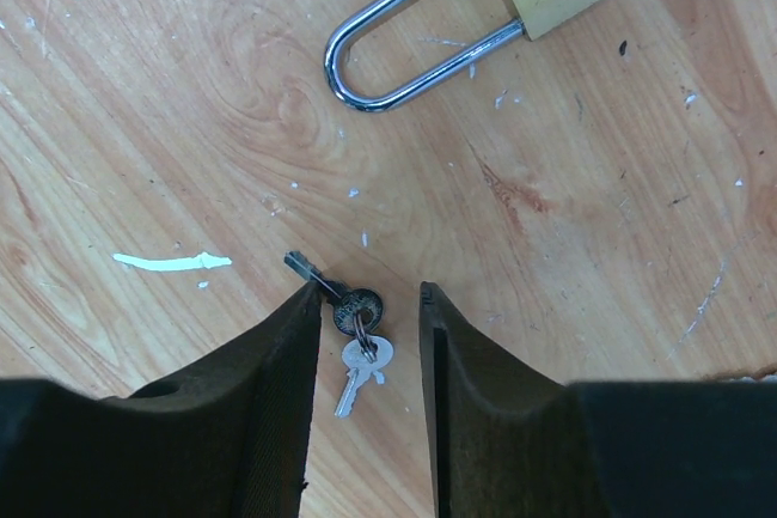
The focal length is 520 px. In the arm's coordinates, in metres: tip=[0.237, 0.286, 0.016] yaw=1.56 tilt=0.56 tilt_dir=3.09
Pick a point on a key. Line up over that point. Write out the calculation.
Key: at (363, 369)
Going straight down, the gripper lands at: (371, 291)
Offset right in the picture ≈ -0.003 m
Offset up in the picture ≈ -0.028 m
Picture right, in the arm's axes = (cos(yaw), sin(yaw)) = (cos(1.56), sin(1.56)) = (0.011, 1.000)
Picture up, in the arm's axes = (-sin(yaw), cos(yaw)) = (-1.000, 0.011)
Move = offset right × picture right + offset up × picture up = -0.003 × (0.011, 1.000) + (-0.028) × (-1.000, 0.011) = (0.028, -0.003) m
Target = tip + move = (0.237, 0.286) + (0.028, -0.003) = (0.265, 0.283) m
Distance to move = √(0.028² + (-0.003)²) = 0.028 m
Already lined up (within 0.02 m)? 0.028 ≥ 0.02, so no
